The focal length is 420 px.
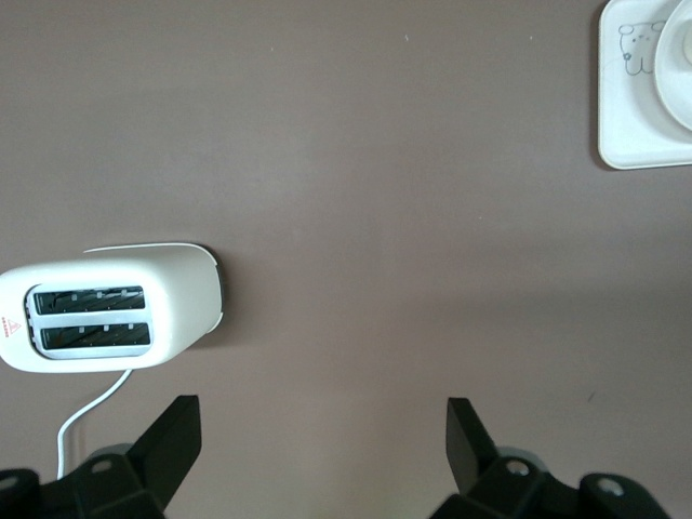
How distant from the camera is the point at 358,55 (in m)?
0.562

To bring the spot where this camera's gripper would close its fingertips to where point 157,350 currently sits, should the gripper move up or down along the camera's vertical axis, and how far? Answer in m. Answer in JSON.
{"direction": "down", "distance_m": 0.036}

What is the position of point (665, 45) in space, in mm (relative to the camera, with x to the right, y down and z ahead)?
(408, -282, 538)

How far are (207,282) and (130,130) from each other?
248mm

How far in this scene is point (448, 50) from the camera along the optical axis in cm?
55.6

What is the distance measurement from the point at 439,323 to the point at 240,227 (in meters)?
0.319

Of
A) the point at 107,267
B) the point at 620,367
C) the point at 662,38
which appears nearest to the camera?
the point at 107,267

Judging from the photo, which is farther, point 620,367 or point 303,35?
point 620,367

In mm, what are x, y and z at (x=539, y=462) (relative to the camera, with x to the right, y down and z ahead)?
(287, 300, 630)

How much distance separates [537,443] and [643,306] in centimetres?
25.3

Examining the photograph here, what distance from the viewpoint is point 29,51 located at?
581 mm

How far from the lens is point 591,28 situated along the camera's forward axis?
1.787 feet

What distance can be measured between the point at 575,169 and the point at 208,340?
1.900 feet

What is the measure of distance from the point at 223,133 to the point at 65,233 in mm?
281

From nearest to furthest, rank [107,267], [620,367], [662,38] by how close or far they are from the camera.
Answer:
[107,267]
[662,38]
[620,367]

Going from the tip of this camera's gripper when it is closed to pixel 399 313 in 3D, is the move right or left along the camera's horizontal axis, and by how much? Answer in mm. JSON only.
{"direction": "right", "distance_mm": 83}

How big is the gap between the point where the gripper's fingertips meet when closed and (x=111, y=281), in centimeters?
38.7

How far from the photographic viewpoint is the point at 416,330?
0.611m

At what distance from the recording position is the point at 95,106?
588 mm

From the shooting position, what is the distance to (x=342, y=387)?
0.629m

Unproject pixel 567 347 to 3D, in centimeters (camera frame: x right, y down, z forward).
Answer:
(31.6, 12.1, 60.4)

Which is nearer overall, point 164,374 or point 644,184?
point 644,184

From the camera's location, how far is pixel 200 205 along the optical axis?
0.600 meters

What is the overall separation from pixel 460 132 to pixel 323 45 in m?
0.218

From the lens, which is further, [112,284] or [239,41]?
[239,41]

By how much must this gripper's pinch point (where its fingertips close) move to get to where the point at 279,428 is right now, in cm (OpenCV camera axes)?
(-9.7, 19.1, 47.9)

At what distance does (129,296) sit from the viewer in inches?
18.78
